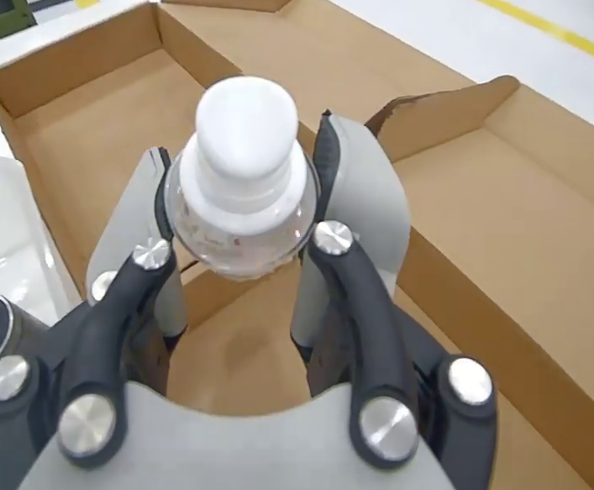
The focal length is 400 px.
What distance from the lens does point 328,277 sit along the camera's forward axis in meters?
0.089

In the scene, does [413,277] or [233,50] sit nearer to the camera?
[413,277]

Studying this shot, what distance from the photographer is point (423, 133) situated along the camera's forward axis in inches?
13.39

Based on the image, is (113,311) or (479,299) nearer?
(113,311)

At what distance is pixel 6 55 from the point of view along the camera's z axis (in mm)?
473

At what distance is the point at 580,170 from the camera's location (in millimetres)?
393

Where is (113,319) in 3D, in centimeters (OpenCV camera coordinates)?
(-3.5, 1.4, 7.6)

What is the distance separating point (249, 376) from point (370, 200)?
237 millimetres

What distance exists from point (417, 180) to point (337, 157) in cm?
23.7

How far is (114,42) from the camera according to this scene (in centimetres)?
42.8

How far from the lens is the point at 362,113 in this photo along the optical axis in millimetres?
377

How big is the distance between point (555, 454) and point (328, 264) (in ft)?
0.951

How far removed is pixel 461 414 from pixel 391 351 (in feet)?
0.049

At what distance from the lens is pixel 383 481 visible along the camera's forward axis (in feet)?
0.205

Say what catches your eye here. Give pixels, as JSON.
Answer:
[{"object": "small clear bottle", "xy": [244, 195]}]

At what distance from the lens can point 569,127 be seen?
1.306 ft

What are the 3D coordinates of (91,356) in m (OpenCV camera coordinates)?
(-0.035, 0.019, 0.070)

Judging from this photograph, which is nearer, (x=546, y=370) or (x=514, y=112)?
(x=546, y=370)
